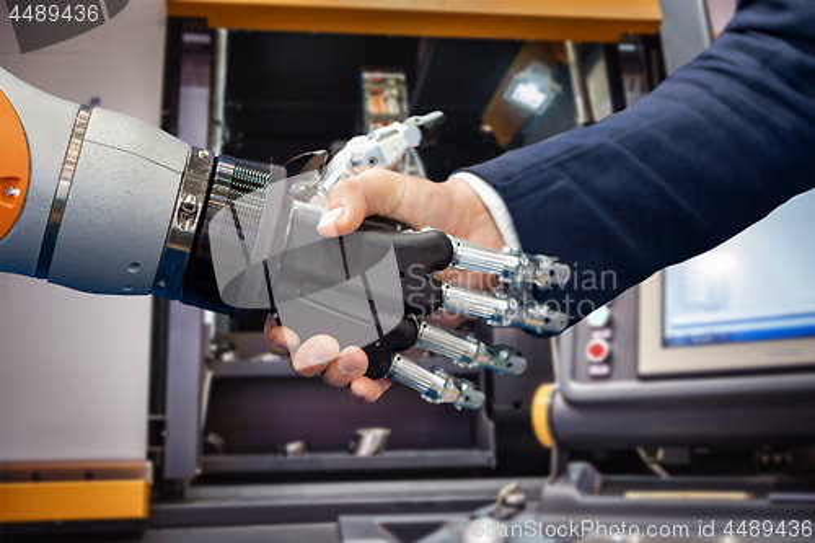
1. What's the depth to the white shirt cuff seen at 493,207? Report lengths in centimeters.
42.0 cm
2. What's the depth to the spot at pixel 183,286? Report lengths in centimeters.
34.8 cm
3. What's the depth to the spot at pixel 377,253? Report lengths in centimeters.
34.6 cm
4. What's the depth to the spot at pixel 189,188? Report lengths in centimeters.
33.8 cm
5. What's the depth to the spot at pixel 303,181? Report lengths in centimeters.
37.0 cm
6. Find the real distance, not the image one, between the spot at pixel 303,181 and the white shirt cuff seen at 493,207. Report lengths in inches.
4.5 in
